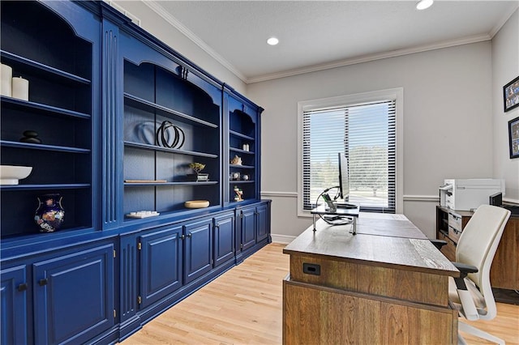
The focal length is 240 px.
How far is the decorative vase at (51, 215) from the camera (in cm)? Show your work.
Endpoints: (49, 193), (49, 232)
Real span ≈ 26.8 cm
Span in the image = 232 - 193 = 39 px
Distance from the camera = focal length × real span / span in the image = 240 × 26.8 / 39 = 164.9 cm
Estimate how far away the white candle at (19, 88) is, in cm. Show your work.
Endpoints: (20, 77), (20, 99)
Real span ≈ 14.4 cm
Span in the image = 99 - 77 = 22 px
Distance from the camera = focal length × real span / span in the image = 240 × 14.4 / 22 = 157.1 cm
